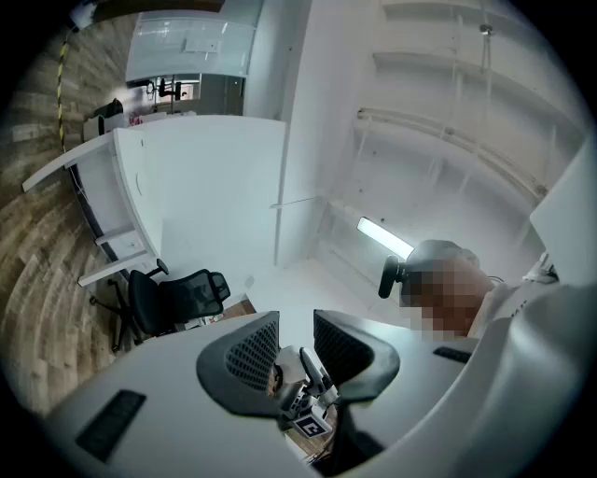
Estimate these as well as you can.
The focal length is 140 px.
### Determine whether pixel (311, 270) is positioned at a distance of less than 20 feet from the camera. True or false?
true

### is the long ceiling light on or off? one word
On

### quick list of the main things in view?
gripper jaws, office chair, person, light, white walls, floor

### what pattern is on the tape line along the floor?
It has yellow and black stripes.

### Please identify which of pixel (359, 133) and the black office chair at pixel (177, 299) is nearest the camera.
the black office chair at pixel (177, 299)

